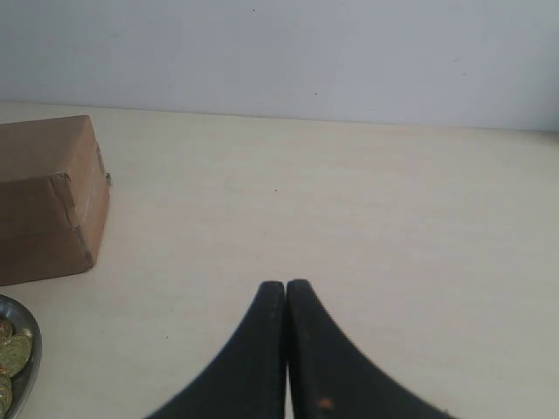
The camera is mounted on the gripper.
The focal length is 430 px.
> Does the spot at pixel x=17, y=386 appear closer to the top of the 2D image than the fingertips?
Nope.
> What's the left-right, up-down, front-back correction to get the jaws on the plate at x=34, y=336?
It needs 7.2 inches to the left, 5.5 inches down and 6.6 inches forward.
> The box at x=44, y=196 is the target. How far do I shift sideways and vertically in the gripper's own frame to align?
Aligning the claw with the box at x=44, y=196 in the end effector's frame takes 7.5 inches to the left and 2.1 inches down.
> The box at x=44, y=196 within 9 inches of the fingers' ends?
Nope
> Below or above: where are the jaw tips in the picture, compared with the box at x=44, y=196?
In the picture, the jaw tips are below the box at x=44, y=196.
